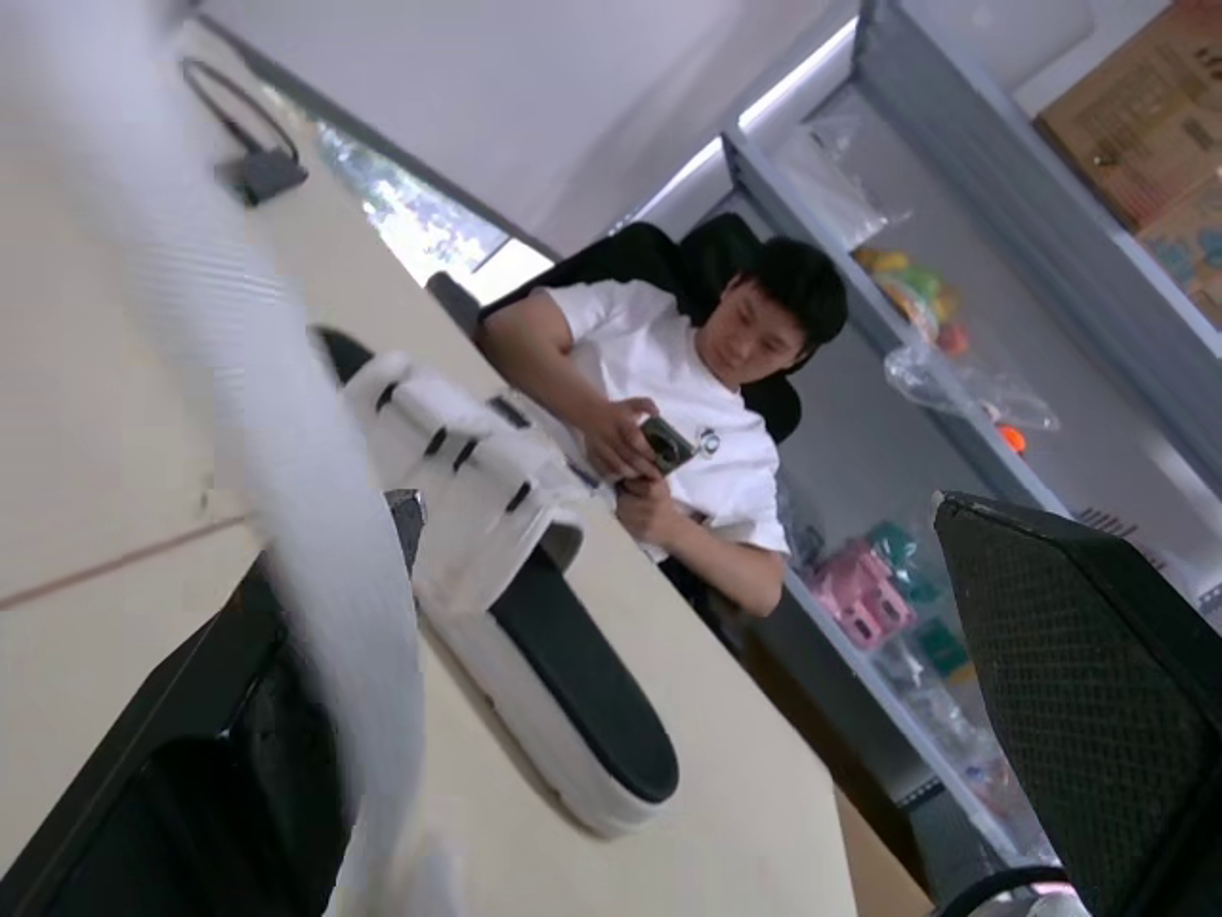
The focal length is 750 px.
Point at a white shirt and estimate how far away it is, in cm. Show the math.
Pixel: (634, 344)
Opposite edges: (590, 285), (786, 552)
Span in the image = √((786 - 590)² + (552 - 285)²) = 331 px
True span ≈ 54.1 cm
Depth = focal length · true span / span in the image = 750 · 54.1 / 331 = 122.6 cm
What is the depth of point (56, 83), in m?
0.061
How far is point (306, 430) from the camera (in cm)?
8.1
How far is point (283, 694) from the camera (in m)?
0.065
